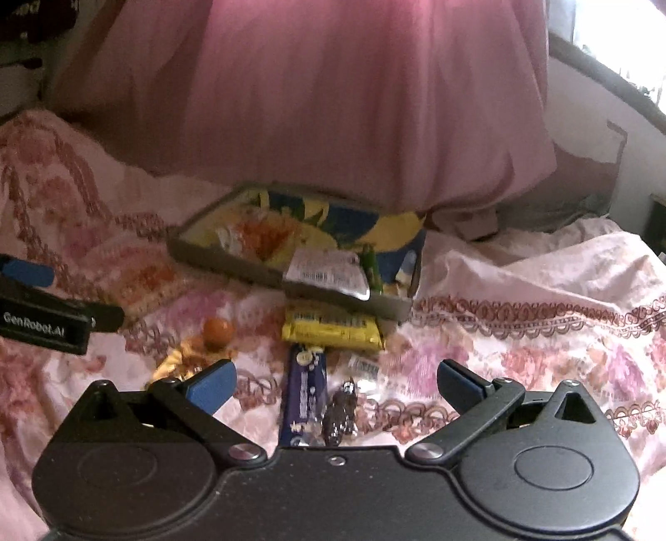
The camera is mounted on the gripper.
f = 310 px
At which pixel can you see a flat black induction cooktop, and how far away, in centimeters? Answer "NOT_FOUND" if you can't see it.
NOT_FOUND
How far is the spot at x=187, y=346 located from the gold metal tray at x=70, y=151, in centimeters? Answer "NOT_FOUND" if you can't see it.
NOT_FOUND
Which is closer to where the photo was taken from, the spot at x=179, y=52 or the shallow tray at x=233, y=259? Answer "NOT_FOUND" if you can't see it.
the shallow tray at x=233, y=259
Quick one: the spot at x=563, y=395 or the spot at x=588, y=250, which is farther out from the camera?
the spot at x=588, y=250
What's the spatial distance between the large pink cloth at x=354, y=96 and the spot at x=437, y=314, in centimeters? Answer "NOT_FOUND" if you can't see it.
approximately 50.1 cm
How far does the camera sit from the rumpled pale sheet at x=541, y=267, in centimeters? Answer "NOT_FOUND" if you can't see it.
approximately 43.6 cm
